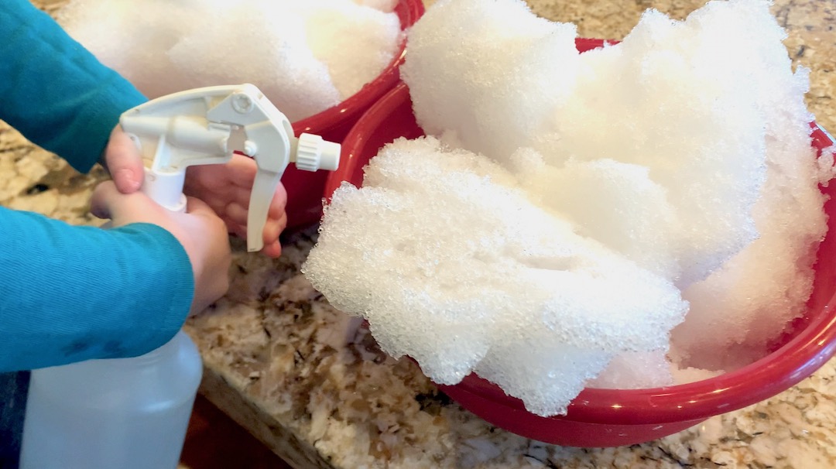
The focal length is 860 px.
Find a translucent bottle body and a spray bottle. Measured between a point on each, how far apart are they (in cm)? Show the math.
Translucent bottle body: at (113, 412), depth ≈ 44.4 cm
Spray bottle: at (168, 372), depth ≈ 44.2 cm
Difference in the image plane ≈ 3.6 cm
Depth difference = 44.4 - 44.2 = 0.2 cm
Distance = √(difference in the image plane² + depth difference²) = √(3.6² + 0.2²) = 3.6 cm
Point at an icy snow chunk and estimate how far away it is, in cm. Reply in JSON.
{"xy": [481, 278], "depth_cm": 36.5}
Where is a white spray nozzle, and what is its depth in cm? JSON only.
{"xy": [217, 144], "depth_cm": 39.8}
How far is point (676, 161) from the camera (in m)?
0.400
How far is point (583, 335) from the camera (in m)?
0.344
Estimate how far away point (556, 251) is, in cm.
38.1
